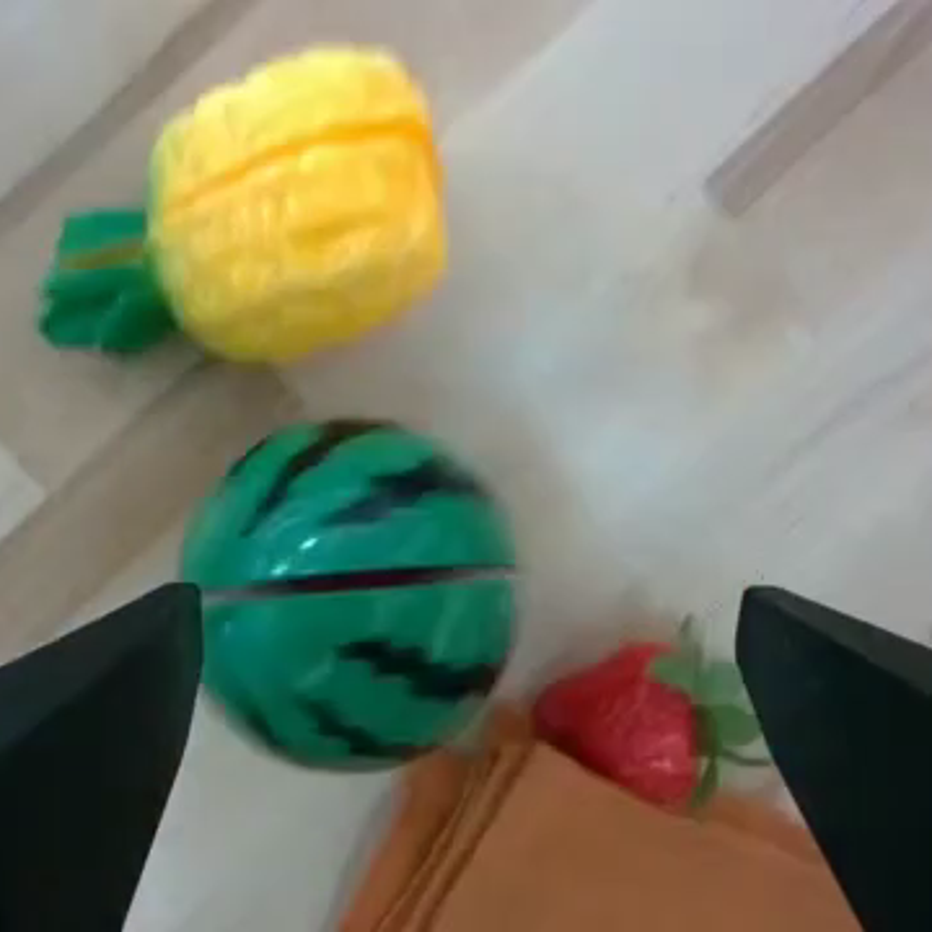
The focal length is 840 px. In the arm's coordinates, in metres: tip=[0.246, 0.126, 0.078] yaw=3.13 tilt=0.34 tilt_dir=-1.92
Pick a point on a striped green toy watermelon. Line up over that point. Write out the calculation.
Striped green toy watermelon: at (348, 544)
Where the gripper would land: (442, 586)
Gap right in the image ≈ -0.015 m
Gap up in the image ≈ 0.007 m
Image right, in the arm's axes = (cos(yaw), sin(yaw)) = (cos(3.13), sin(3.13)) = (-1.000, 0.012)
Image up, in the arm's axes = (-sin(yaw), cos(yaw)) = (-0.012, -1.000)
Move = gap right × image right + gap up × image up = -0.015 × (-1.000, 0.012) + 0.007 × (-0.012, -1.000) = (0.015, -0.007) m
Goal = tip + move = (0.246, 0.126) + (0.015, -0.007) = (0.261, 0.119) m
Length of the move = √(0.015² + (-0.007)²) = 0.017 m
Already lined up (within 0.02 m)? 0.017 < 0.02, so yes
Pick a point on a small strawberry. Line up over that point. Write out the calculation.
Small strawberry: at (645, 715)
Where the gripper would land: (442, 586)
Gap right in the image ≈ 0.045 m
Gap up in the image ≈ -0.031 m
Image right, in the arm's axes = (cos(yaw), sin(yaw)) = (cos(3.13), sin(3.13)) = (-1.000, 0.012)
Image up, in the arm's axes = (-sin(yaw), cos(yaw)) = (-0.012, -1.000)
Move = gap right × image right + gap up × image up = 0.045 × (-1.000, 0.012) + (-0.031) × (-0.012, -1.000) = (-0.045, 0.032) m
Goal = tip + move = (0.246, 0.126) + (-0.045, 0.032) = (0.201, 0.158) m
Length of the move = √((-0.045)² + 0.032²) = 0.055 m
Already lined up (within 0.02 m)? 0.055 ≥ 0.02, so no
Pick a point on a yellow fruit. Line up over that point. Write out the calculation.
Yellow fruit: at (296, 177)
Where the gripper would land: (442, 586)
Gap right in the image ≈ -0.023 m
Gap up in the image ≈ 0.065 m
Image right, in the arm's axes = (cos(yaw), sin(yaw)) = (cos(3.13), sin(3.13)) = (-1.000, 0.012)
Image up, in the arm's axes = (-sin(yaw), cos(yaw)) = (-0.012, -1.000)
Move = gap right × image right + gap up × image up = -0.023 × (-1.000, 0.012) + 0.065 × (-0.012, -1.000) = (0.022, -0.065) m
Goal = tip + move = (0.246, 0.126) + (0.022, -0.065) = (0.268, 0.061) m
Length of the move = √(0.022² + (-0.065)²) = 0.069 m
Already lined up (within 0.02 m)? 0.069 ≥ 0.02, so no
